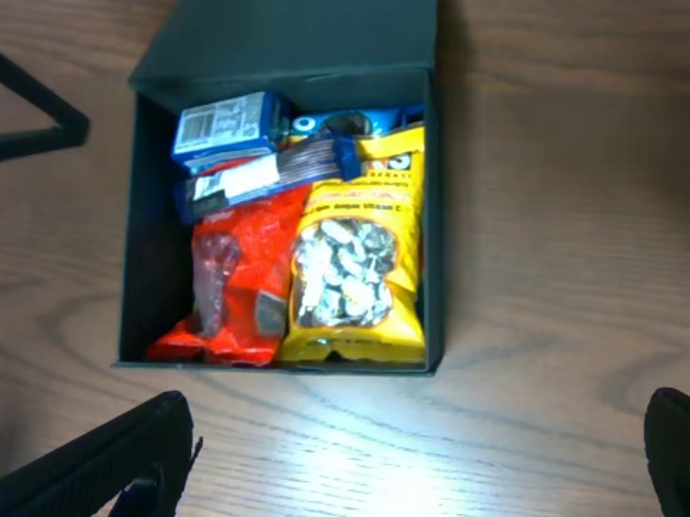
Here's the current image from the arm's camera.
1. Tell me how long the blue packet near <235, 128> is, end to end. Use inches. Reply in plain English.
Measured end to end, the blue packet near <235, 128> is approximately 3.1 inches.
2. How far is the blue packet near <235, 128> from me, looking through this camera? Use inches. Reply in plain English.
The image puts the blue packet near <235, 128> at a depth of 11.7 inches.
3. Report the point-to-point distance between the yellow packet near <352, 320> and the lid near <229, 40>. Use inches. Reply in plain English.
The vector from the yellow packet near <352, 320> to the lid near <229, 40> has a length of 7.9 inches.
